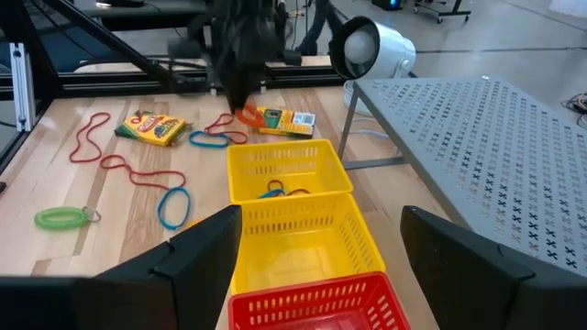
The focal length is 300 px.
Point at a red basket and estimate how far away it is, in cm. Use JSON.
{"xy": [349, 302], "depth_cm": 30.7}
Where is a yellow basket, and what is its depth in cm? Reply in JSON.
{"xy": [300, 163], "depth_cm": 46.4}
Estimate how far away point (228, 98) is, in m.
0.435
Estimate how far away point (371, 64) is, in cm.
55.4
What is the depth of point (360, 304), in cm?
31.2
